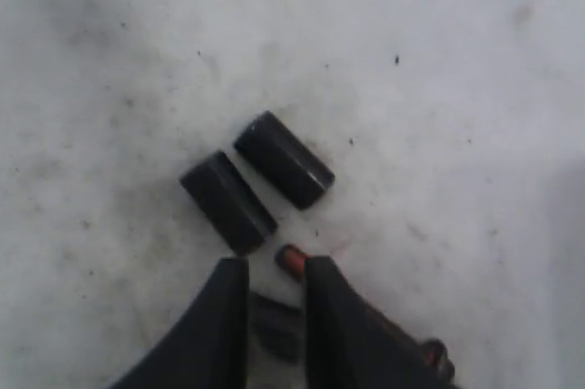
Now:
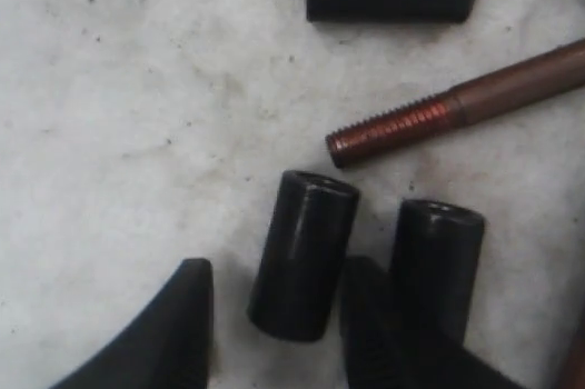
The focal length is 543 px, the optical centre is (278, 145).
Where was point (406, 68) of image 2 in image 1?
[282, 378]
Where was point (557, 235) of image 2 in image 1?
out of view
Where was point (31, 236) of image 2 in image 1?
out of view
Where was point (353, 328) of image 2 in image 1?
on the gripper
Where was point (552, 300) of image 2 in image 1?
out of view
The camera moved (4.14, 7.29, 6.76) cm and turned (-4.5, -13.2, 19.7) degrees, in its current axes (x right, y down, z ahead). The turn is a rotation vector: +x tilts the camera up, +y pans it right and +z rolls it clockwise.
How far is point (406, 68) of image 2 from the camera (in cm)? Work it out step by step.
Match in image 1: (282, 378)
Lens distortion: small
Corrected for the turn = (282, 378) rotated by (4.5, 13.2, -19.7) degrees = (479, 302)
Shift in y = 302 - 68 = 234 px
Pixels from centre = 302 - 145 = 157 px
Depth = (focal length × move down - pixels from centre × move ahead) / shift = (543 × 7.29 - 157 × 6.76) / 234 = (3958.47 - 1061.32) / 234 = 2897.15 / 234 = 12.4 cm
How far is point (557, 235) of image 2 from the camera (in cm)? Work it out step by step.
Match in image 1: out of view, so can't triangulate
Estimated depth ≈ 12.5 cm
